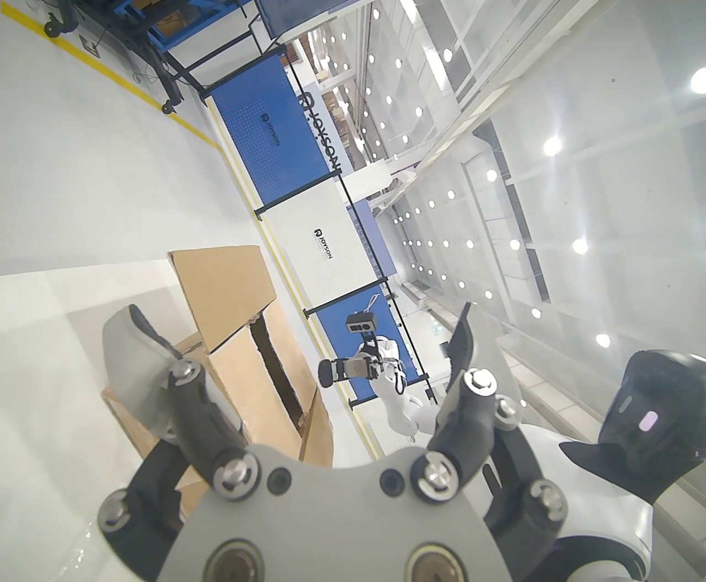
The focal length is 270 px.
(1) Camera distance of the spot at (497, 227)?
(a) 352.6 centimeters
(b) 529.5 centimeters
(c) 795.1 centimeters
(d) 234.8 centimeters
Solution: b
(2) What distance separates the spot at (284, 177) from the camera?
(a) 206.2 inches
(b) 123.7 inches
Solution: b
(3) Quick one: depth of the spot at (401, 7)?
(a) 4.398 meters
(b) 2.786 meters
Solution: a
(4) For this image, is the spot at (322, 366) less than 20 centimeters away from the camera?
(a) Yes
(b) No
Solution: b
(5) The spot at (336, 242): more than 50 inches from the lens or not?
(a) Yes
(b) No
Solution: a
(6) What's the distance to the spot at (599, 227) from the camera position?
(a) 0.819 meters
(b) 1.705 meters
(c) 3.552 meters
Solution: c
